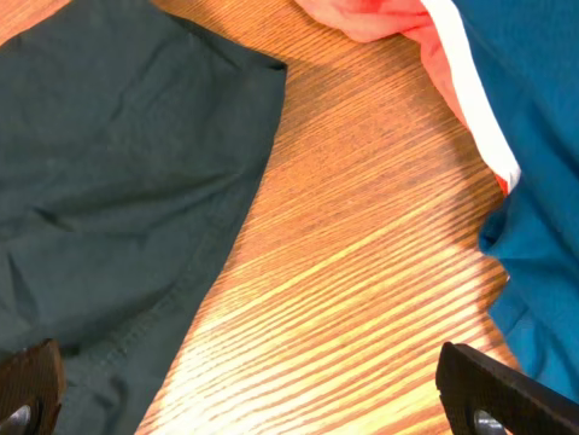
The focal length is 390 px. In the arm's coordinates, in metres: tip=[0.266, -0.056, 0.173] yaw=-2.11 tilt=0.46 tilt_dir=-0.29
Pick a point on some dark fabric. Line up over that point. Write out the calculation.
Dark fabric: pixel (66, 180)
Going straight down, the gripper lands at: (291, 269)
Offset right in the picture ≈ -0.175 m
Offset up in the picture ≈ 0.066 m
Picture right, in the arm's axes = (cos(yaw), sin(yaw)) = (cos(-2.11), sin(-2.11)) = (-0.513, -0.858)
Picture up, in the arm's axes = (-sin(yaw), cos(yaw)) = (0.858, -0.513)
Move = offset right × picture right + offset up × picture up = -0.175 × (-0.513, -0.858) + 0.066 × (0.858, -0.513) = (0.146, 0.116) m
Target = tip + move = (0.266, -0.056) + (0.146, 0.116) = (0.412, 0.060) m
Length of the move = √(0.146² + 0.116²) = 0.186 m
Lined up to begin with (within 0.02 m)? 0.186 ≥ 0.02, so no
